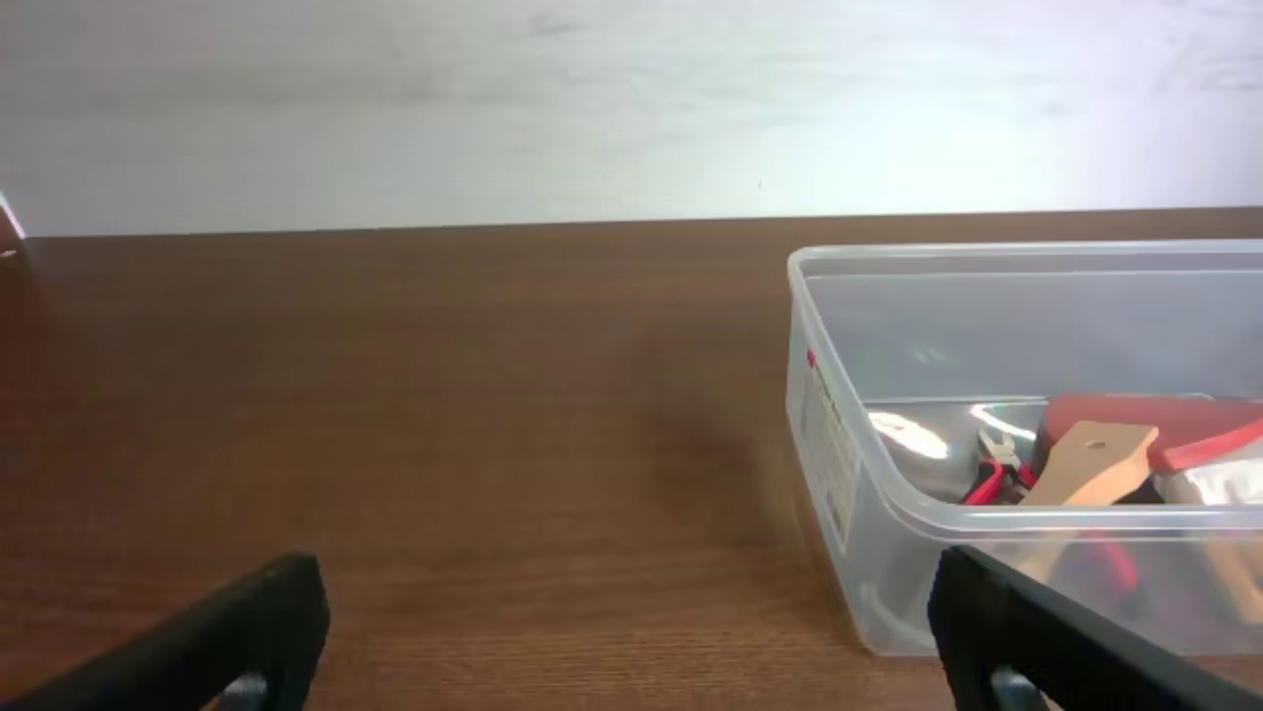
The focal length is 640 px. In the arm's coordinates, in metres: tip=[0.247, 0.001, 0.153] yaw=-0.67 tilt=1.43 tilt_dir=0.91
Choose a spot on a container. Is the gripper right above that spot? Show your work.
Container: pixel (944, 332)
Spot straight below the gripper: below the image
Gap right in the image ≈ 0.174 m
Gap up in the image ≈ 0.247 m
Image right, in the arm's axes = (cos(yaw), sin(yaw)) = (cos(-0.67), sin(-0.67)) = (0.784, -0.621)
Image up, in the arm's axes = (-sin(yaw), cos(yaw)) = (0.621, 0.784)
Move = gap right × image right + gap up × image up = 0.174 × (0.784, -0.621) + 0.247 × (0.621, 0.784) = (0.290, 0.086) m
Target = tip + move = (0.247, 0.001) + (0.290, 0.086) = (0.537, 0.087) m
Distance to move = √(0.290² + 0.086²) = 0.302 m
Lined up (within 0.02 m)? 0.302 ≥ 0.02, so no
